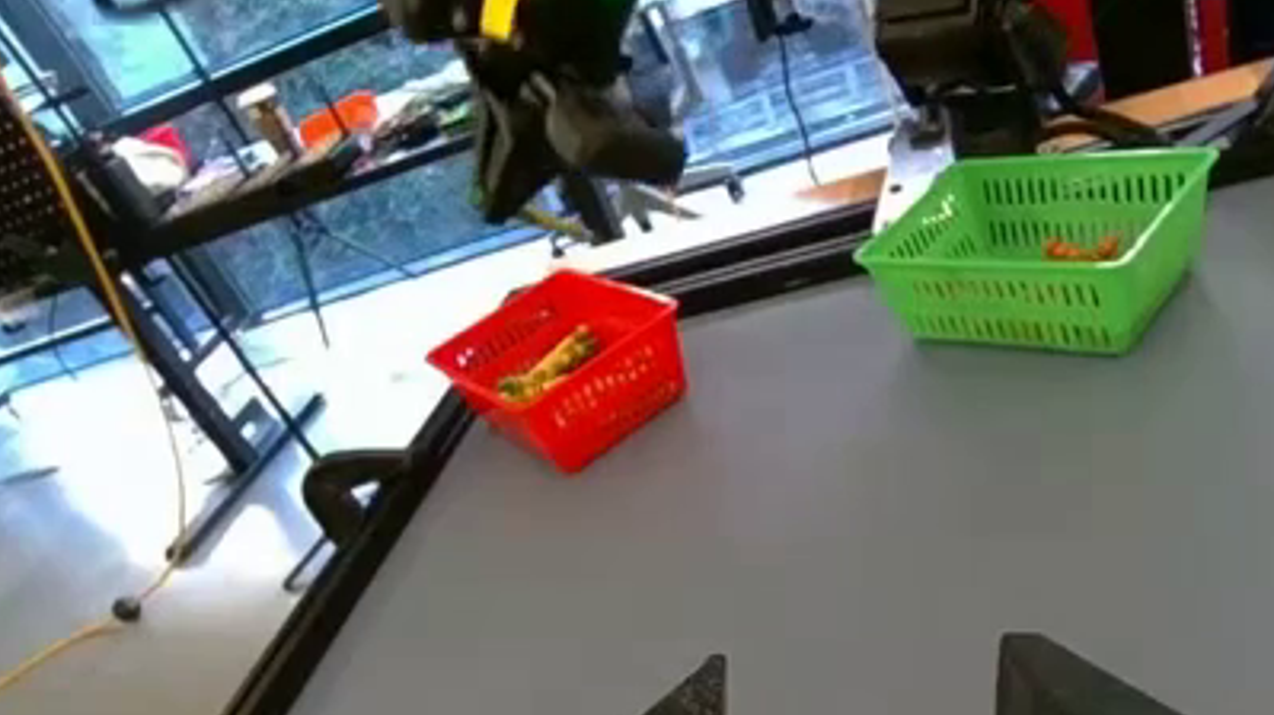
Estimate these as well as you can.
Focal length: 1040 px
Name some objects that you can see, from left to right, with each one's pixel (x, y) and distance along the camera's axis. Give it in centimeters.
1. black desk: [215, 218]; 204.1 cm
2. orange object: [359, 113]; 210.9 cm
3. yellow object: [579, 346]; 68.0 cm
4. red plastic basket: [637, 371]; 58.6 cm

